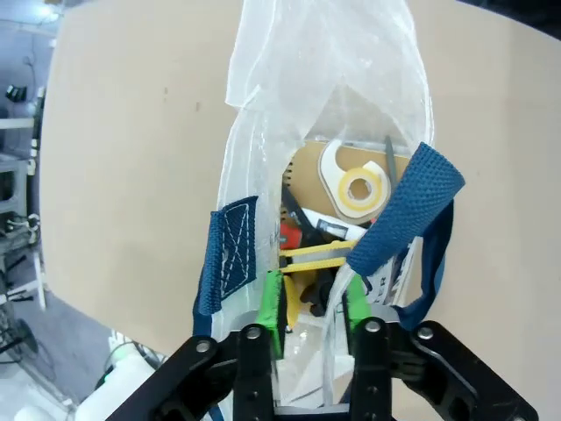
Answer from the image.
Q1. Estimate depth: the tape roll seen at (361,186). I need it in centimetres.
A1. Approx. 31.2 centimetres

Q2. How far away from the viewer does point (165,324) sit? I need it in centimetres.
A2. Approx. 45.7 centimetres

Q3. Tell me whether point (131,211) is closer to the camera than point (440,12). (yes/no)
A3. No

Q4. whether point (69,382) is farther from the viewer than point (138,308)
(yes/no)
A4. Yes

